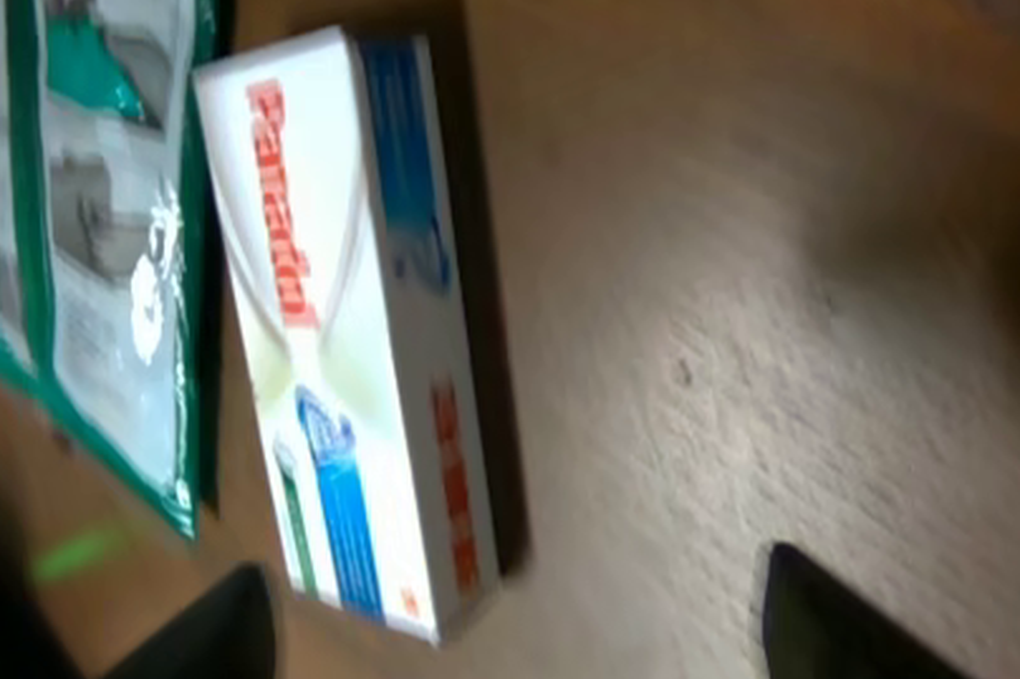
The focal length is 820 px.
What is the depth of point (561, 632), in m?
0.177
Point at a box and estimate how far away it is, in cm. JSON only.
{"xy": [319, 102], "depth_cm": 15.0}
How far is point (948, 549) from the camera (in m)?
0.124
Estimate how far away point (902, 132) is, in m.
0.114
